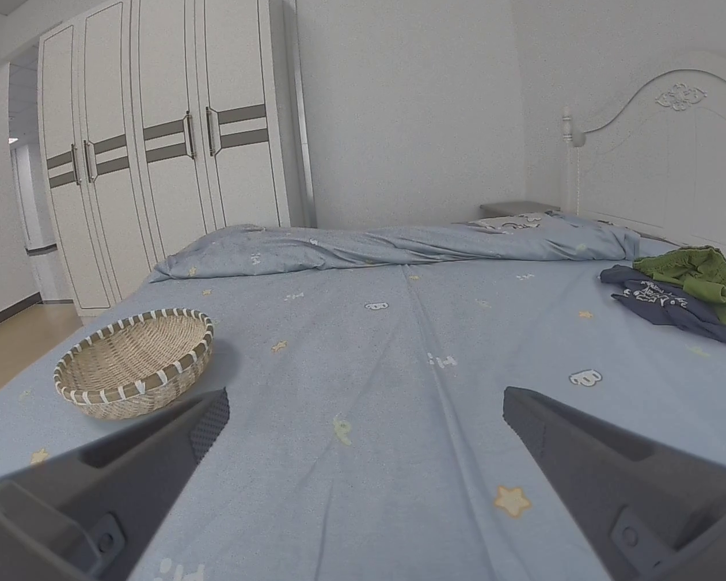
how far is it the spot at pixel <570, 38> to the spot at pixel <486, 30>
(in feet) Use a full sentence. distance from the spot at pixel <570, 38> to the spot at pixel <486, 30> is roughly 2.3 ft
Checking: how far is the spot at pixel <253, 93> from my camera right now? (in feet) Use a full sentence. The picture puts the spot at pixel <253, 93> at a depth of 3.8 ft.
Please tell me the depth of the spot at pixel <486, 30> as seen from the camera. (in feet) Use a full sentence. The camera is separated from the spot at pixel <486, 30> by 4.8 ft.
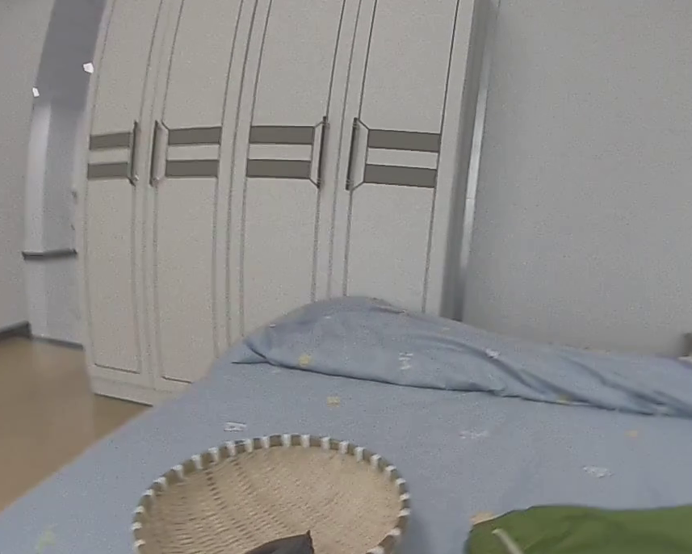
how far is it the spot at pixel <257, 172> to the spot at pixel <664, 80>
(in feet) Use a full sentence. distance from the spot at pixel <257, 172> to the spot at pixel <664, 80> is roughly 6.0 ft
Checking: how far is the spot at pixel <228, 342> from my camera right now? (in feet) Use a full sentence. The picture puts the spot at pixel <228, 342> at a depth of 5.4 ft.
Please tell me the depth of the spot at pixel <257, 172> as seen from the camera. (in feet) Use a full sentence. The camera is separated from the spot at pixel <257, 172> by 5.1 ft.
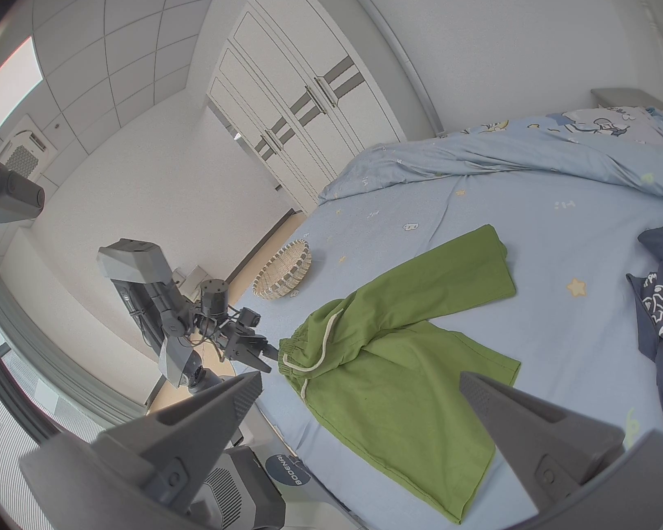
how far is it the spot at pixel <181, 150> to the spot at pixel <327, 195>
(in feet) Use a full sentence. distance from the spot at pixel <181, 150> to the spot at pixel <327, 195> is roughly 9.7 ft
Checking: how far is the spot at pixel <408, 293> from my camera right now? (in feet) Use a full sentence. The picture puts the spot at pixel <408, 293> at a depth of 1.2 ft.
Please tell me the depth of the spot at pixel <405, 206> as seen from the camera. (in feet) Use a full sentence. The camera is separated from the spot at pixel <405, 206> by 2.3 ft.
